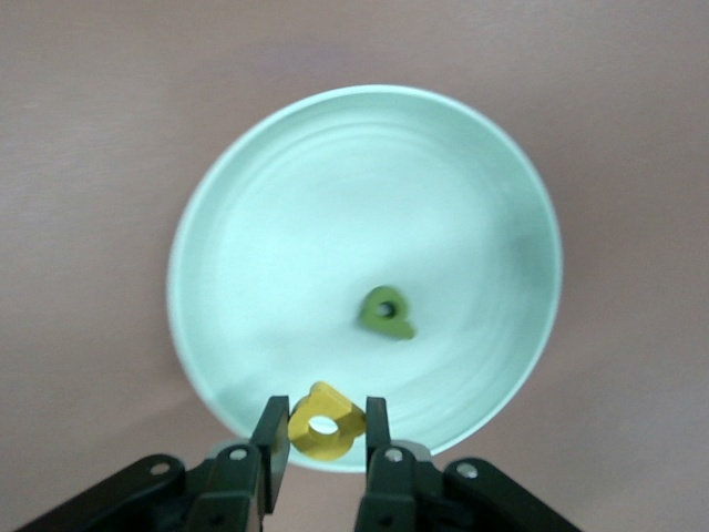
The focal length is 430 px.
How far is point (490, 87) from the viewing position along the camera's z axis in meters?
0.227

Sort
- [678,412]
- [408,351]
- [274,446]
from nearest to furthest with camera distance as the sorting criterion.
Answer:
[274,446] < [408,351] < [678,412]

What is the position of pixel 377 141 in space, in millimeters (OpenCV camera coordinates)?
(10, -63, 214)

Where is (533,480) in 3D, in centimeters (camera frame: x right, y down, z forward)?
(12.1, 14.6, 29.1)

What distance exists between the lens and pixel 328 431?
16.7 cm

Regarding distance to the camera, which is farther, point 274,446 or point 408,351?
point 408,351

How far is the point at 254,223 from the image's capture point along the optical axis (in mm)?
214

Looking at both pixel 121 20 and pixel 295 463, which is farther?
pixel 295 463

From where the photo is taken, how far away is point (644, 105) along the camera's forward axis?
0.245 meters

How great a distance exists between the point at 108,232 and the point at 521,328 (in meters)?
0.225

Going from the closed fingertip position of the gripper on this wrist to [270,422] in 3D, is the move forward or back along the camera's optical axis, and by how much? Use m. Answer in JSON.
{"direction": "back", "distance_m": 0.025}

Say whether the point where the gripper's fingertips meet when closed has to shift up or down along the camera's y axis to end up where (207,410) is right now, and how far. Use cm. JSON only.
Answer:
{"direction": "down", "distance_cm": 2.0}

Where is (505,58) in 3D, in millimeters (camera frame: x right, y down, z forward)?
(78, -111, 225)

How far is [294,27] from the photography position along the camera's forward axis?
0.669ft

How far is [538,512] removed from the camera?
0.309 ft

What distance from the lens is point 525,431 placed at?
11.05 inches

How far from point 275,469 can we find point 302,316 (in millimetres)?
105

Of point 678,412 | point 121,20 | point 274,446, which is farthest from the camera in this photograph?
point 678,412

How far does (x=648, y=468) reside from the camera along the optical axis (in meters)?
0.307

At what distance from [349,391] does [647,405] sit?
212mm

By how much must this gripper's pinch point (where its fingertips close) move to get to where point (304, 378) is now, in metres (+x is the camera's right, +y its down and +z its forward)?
(-0.019, 0.002, 0.075)

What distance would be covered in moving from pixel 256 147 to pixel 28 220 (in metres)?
0.116

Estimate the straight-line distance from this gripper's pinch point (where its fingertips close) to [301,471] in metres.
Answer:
0.116

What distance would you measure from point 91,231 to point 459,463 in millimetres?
196

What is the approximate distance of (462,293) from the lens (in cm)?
24.6

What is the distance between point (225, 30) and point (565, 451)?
12.81 inches

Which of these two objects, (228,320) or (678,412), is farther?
(678,412)
